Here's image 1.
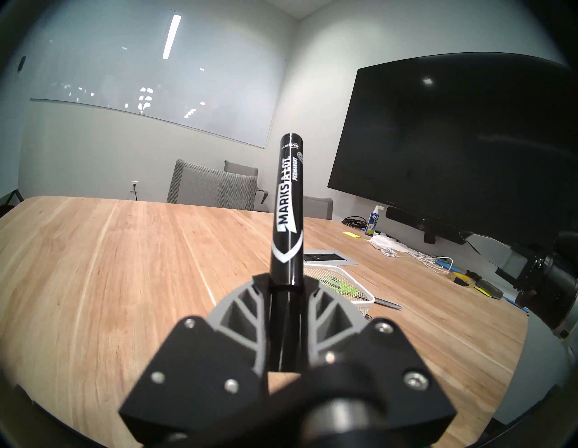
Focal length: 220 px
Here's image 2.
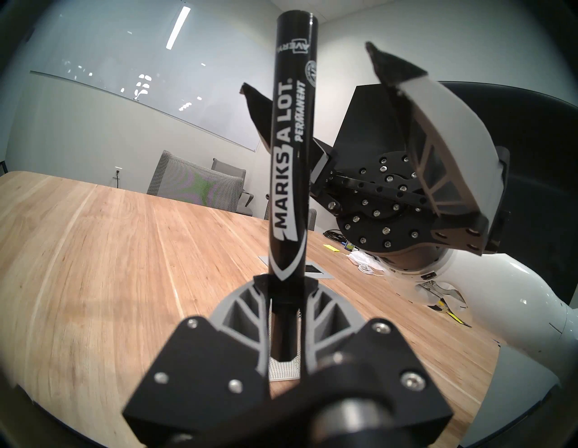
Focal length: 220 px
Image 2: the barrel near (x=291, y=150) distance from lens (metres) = 0.098
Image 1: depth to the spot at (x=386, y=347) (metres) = 0.063
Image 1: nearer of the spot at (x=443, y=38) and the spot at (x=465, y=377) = spot at (x=465, y=377)
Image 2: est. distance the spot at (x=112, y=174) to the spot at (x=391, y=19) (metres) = 3.071
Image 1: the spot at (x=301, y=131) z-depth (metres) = 2.280
